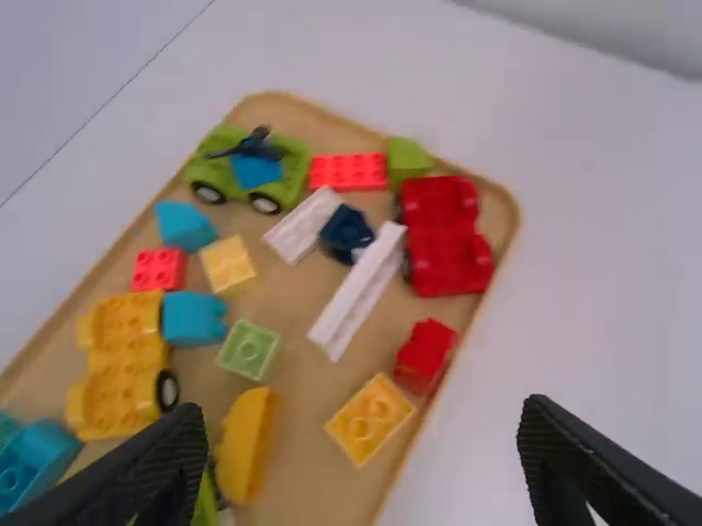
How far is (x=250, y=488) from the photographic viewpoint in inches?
9.66

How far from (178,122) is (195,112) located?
0.062 ft

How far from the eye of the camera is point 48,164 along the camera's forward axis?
382 mm

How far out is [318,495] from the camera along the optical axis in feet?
0.874

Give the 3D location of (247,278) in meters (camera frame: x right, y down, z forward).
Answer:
(-0.082, 0.009, 0.312)

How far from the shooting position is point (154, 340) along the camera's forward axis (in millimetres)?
290

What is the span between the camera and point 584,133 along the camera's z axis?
37.5cm

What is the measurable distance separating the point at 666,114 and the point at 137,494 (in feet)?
1.550

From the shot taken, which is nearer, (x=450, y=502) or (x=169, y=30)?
(x=450, y=502)

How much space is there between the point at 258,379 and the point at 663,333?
11.08 inches

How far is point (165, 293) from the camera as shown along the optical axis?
0.310 metres

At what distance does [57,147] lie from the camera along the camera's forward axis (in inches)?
15.15

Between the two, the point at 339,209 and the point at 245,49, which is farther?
the point at 245,49

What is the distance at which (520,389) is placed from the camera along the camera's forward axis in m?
0.288

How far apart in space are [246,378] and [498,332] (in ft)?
0.594

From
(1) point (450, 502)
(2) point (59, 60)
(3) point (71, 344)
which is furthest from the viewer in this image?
(2) point (59, 60)

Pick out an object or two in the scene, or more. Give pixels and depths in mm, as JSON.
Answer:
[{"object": "yellow curved block", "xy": [247, 442], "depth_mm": 251}, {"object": "small light yellow block", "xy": [227, 264], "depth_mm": 314}, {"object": "green block", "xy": [250, 351], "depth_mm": 287}, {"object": "green wheeled car", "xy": [289, 189], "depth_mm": 336}, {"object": "yellow square block", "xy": [372, 419], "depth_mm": 263}]

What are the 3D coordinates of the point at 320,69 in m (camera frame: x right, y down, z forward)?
(-0.039, -0.194, 0.419)
